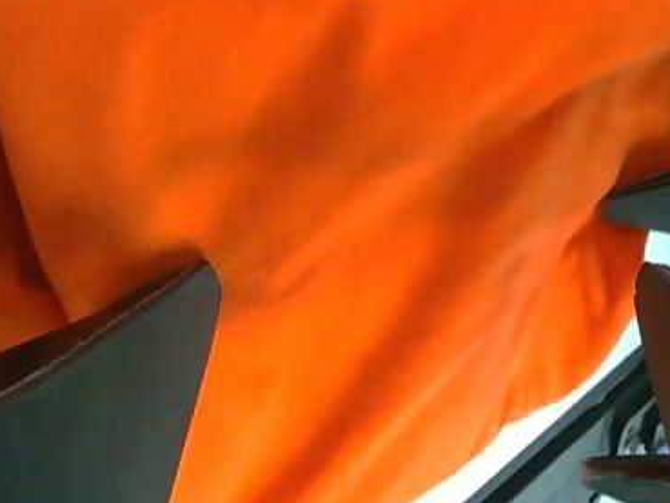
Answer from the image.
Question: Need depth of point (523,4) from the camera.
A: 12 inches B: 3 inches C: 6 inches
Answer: C

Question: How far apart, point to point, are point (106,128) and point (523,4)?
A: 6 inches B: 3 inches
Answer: B

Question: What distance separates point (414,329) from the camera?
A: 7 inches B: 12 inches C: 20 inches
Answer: A

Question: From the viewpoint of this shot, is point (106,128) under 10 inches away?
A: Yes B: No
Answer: A

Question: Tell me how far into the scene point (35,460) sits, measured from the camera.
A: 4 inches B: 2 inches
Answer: A

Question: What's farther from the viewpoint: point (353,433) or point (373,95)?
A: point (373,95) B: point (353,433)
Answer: B

